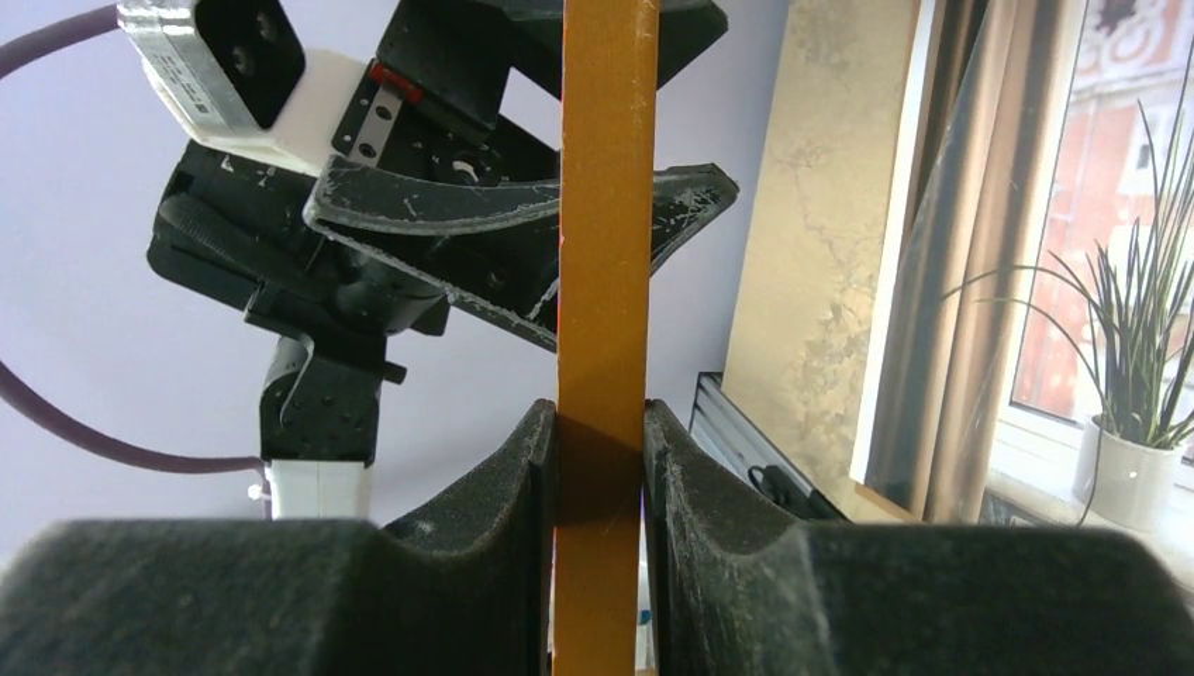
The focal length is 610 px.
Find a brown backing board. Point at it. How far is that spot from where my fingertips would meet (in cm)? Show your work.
Where the fingertips would meet: pixel (601, 411), depth ≈ 15.0 cm
Brown backing board: pixel (594, 548), depth ≈ 13.8 cm
Ahead = object depth - fingertip depth = 13.8 - 15.0 = -1.2 cm
Right of the fingertips ≈ -0.1 cm
Down from the fingertips ≈ 3.0 cm
Straight-line distance = sqrt(ahead^2 + right^2 + down^2) = sqrt((-1.2)^2 + (-0.1)^2 + 3.0^2) = 3.2 cm
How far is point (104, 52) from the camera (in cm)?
50.1
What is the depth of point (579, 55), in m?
0.12
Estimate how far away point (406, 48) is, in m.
0.23
